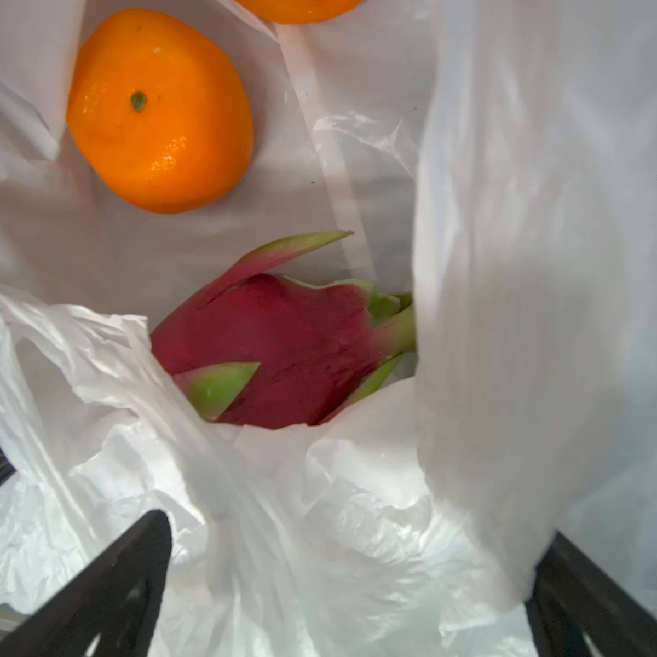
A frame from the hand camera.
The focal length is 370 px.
Question: How much is the width of the orange fruit at pixel (161, 124) (meters)? Number only.
Answer: 0.072

